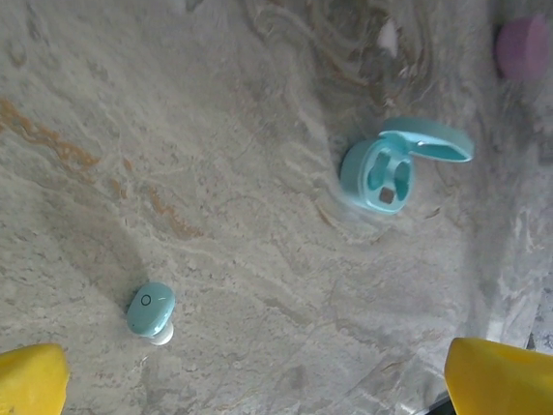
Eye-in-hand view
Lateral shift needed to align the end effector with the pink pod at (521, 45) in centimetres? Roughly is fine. right 21 cm
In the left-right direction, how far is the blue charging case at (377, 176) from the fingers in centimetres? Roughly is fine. right 7 cm
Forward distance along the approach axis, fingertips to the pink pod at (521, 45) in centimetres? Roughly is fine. 26 cm
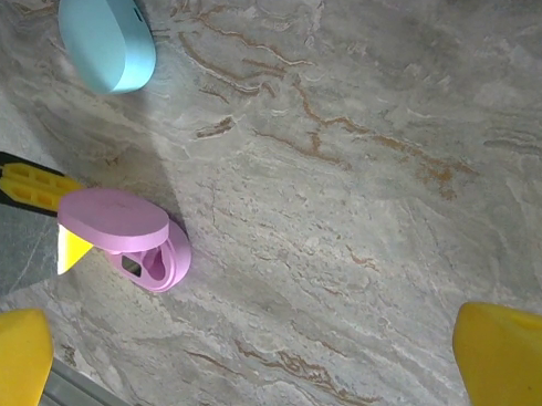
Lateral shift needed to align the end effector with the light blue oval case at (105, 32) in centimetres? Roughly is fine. left 7 cm
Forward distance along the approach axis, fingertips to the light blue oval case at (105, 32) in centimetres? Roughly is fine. 14 cm
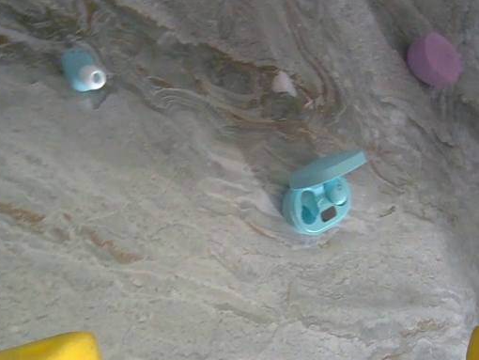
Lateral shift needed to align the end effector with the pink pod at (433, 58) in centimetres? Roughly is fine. right 14 cm
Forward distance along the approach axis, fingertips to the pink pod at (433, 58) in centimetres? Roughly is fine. 31 cm
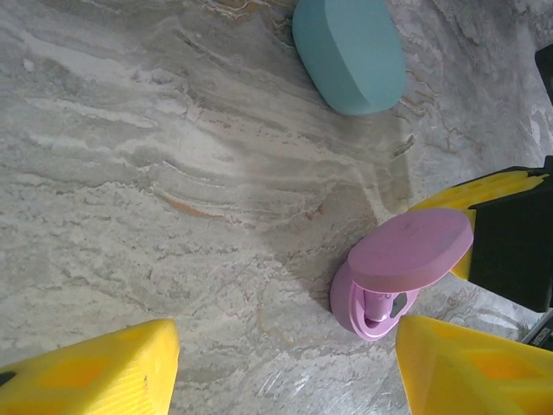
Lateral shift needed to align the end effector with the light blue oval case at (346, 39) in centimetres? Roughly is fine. right 2 cm
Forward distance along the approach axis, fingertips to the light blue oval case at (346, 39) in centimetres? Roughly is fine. 8 cm
